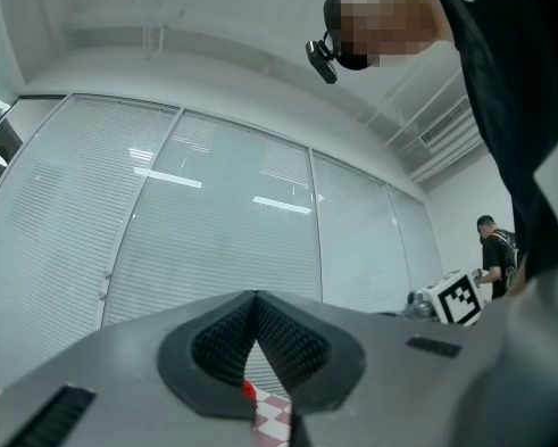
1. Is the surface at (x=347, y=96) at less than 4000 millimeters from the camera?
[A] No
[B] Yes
B
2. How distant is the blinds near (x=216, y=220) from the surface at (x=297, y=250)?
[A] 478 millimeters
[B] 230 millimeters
A
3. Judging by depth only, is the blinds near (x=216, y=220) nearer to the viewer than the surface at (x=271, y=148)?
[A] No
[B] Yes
B
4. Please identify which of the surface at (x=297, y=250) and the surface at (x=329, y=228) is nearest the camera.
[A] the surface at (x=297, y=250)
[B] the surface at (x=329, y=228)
A
